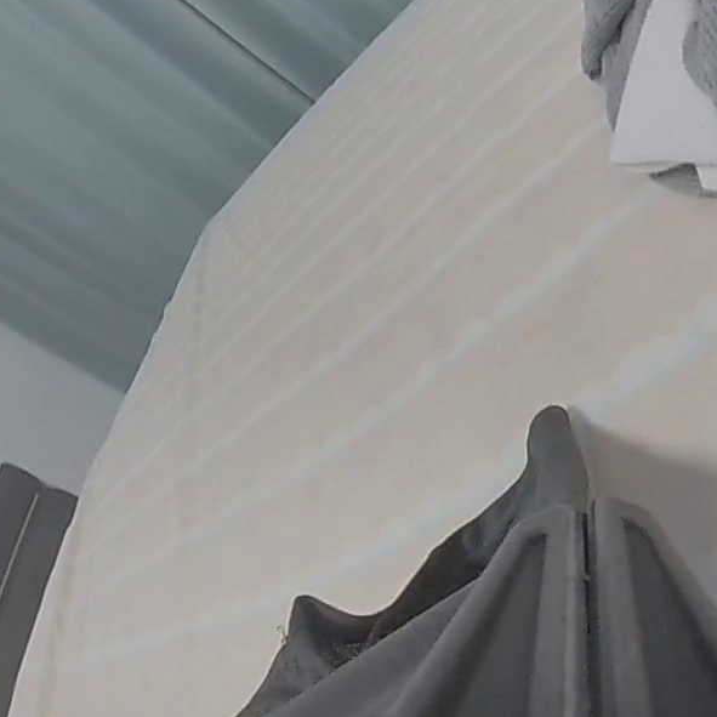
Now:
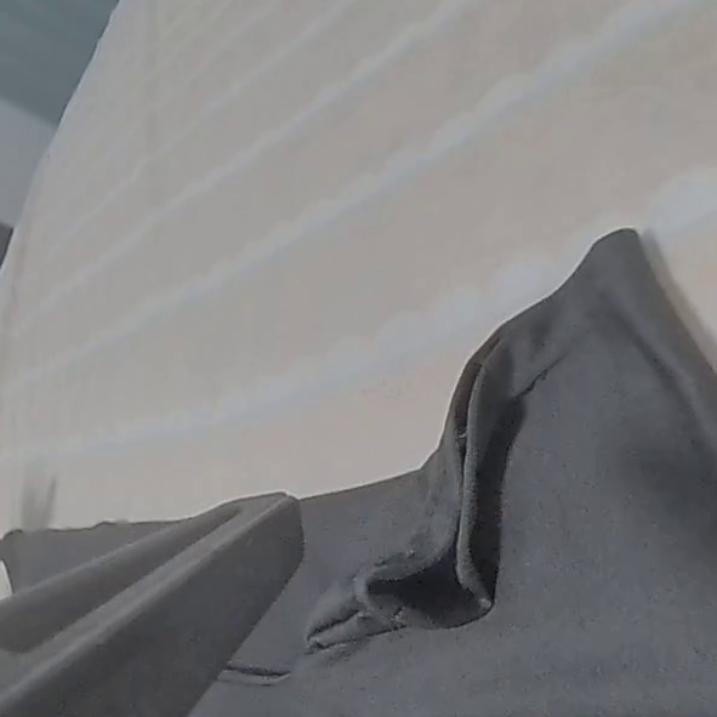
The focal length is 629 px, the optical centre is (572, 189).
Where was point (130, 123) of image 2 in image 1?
[170, 471]
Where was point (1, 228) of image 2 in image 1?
[65, 497]
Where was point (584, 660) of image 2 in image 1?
out of view
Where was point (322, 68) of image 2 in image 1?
[348, 514]
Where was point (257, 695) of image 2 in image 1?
out of view
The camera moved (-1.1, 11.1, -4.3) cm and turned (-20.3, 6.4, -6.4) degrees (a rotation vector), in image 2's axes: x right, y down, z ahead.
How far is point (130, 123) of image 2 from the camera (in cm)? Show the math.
Same point in image 1: (170, 471)
Lens distortion: too large to triangulate
Depth by eye ≈ 58.8 cm
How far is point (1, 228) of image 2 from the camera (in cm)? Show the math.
Same point in image 1: (65, 497)
Lens distortion: too large to triangulate
Depth by eye ≈ 177.5 cm
